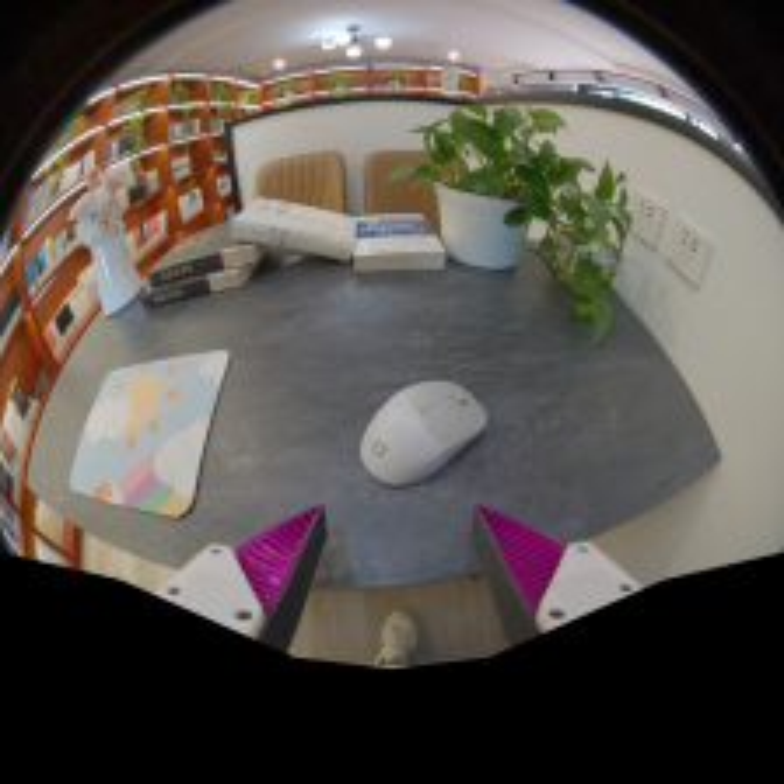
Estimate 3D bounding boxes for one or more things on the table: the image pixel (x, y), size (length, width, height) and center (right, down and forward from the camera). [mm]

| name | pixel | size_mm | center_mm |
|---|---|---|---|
| white computer mouse | [425, 425] | [97, 59, 41] | [25, 32, 235] |

